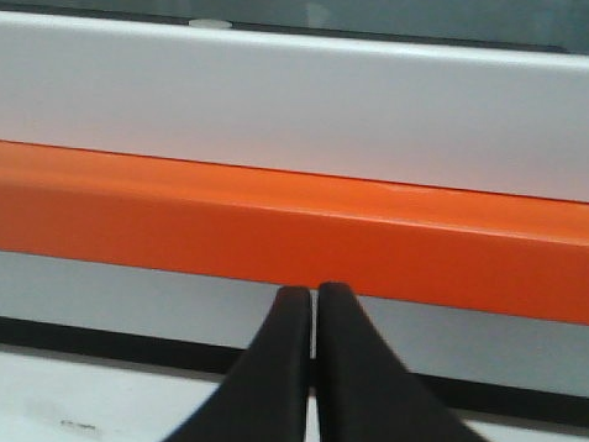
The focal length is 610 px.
### How far off is the white rail at (409,110) from the long orange horizontal bar at (435,235)? No need to be exact. Write numbers in words.
thirty-six millimetres

### Need depth of the spot at (445,422) from the camera. No need to be exact. Write numbers in words.
seventy-six millimetres

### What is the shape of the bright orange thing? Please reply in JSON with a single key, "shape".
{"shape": "long straight bar"}

### Which is at a greater distance from the camera, the white rail at (409,110) or the spot at (366,319)?
the white rail at (409,110)

### Find out if the long orange horizontal bar at (435,235) is farther than 60 millimetres from the camera
(yes/no)
yes

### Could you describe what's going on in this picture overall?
A glossy orange bar runs across the whole view, with pale, whitish surfaces above and below it and a thin black strip lower down. Two dark, tapering gripper fingers reach up from the bottom and almost meet near the middle. There's a dark grey-green area along the top edge.

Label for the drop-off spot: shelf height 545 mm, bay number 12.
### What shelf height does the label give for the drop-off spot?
545 mm

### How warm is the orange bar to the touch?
Can't tell from a photo.

